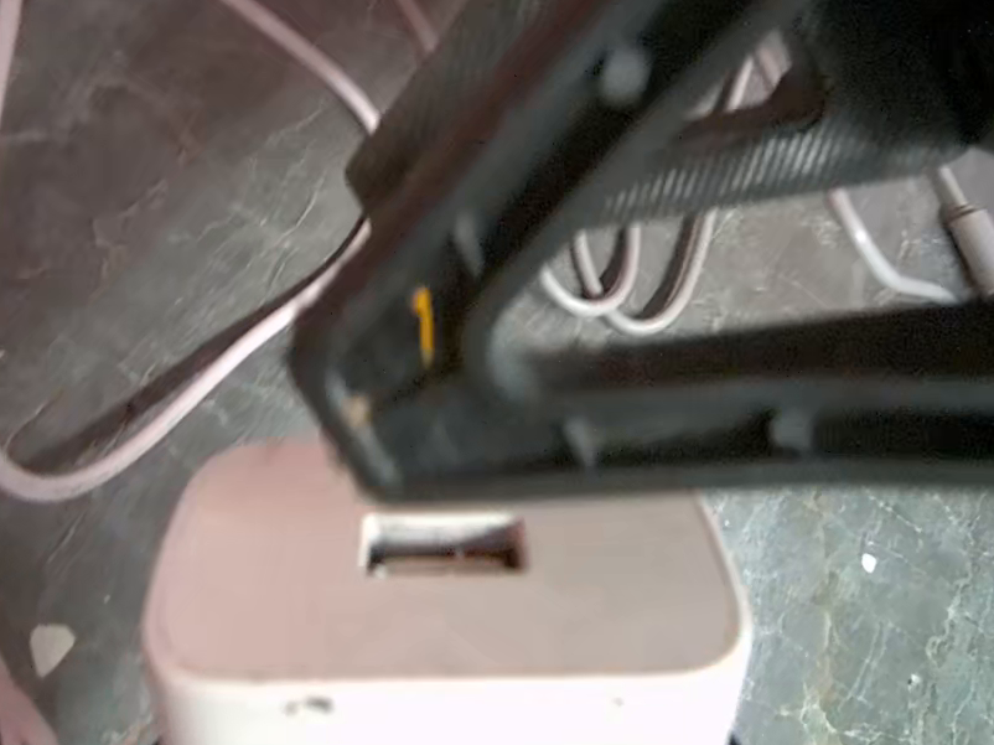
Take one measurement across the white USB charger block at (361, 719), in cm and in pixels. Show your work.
Physical size ≈ 4.2 cm
Edge pixels: (156, 719), (735, 719)
Apparent size = 735 - 156 = 579 px
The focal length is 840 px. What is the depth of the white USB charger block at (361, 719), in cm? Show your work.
Distance from the camera = focal length × physical size / apparent size = 840 × 4.2 / 579 = 6.1 cm
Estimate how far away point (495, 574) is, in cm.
6.4
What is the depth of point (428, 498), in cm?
6.1
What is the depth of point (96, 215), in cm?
19.8
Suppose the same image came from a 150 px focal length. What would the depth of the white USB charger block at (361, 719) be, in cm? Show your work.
Distance from the camera = focal length × physical size / apparent size = 150 × 4.2 / 579 = 1.1 cm
